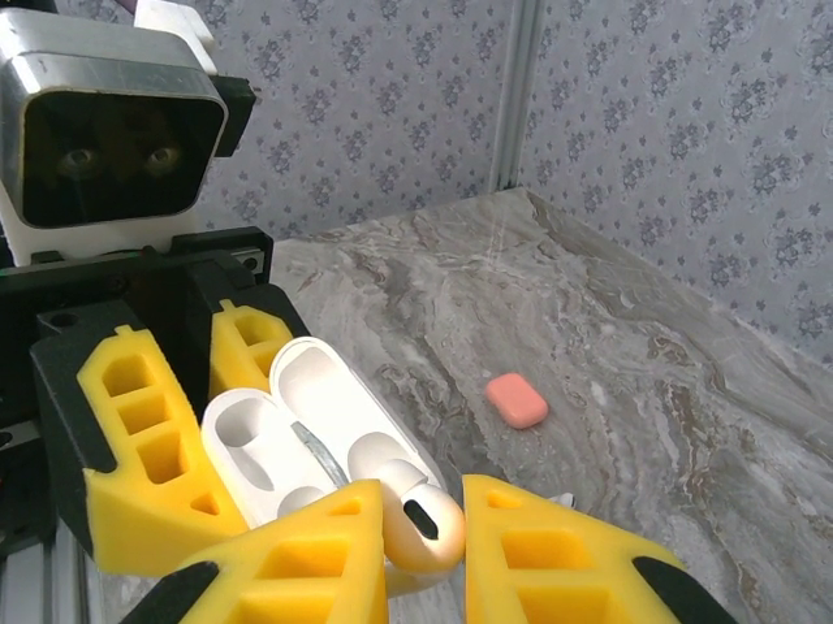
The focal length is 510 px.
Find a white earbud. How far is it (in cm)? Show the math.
Pixel: (423, 523)
Edge pixels: (413, 466), (431, 574)
Size in the image = √((431 - 413)² + (574 - 466)²) = 109 px
True size ≈ 1.8 cm
Depth = focal length · true size / size in the image = 510 · 1.8 / 109 = 8.4 cm
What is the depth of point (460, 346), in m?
0.56
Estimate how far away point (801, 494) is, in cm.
42.9
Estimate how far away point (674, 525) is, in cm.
40.1
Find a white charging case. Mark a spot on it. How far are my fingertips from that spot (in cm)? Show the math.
Where the fingertips would meet: at (423, 504), depth ≈ 9.3 cm
White charging case: at (273, 475), depth ≈ 11.9 cm
Forward = object depth - fingertip depth = 11.9 - 9.3 = 2.6 cm
Right of the fingertips ≈ -3.5 cm
Down from the fingertips ≈ 0.3 cm
Total distance = √(forward² + right² + down²) = √(2.6² + (-3.5)² + 0.3²) = 4.4 cm
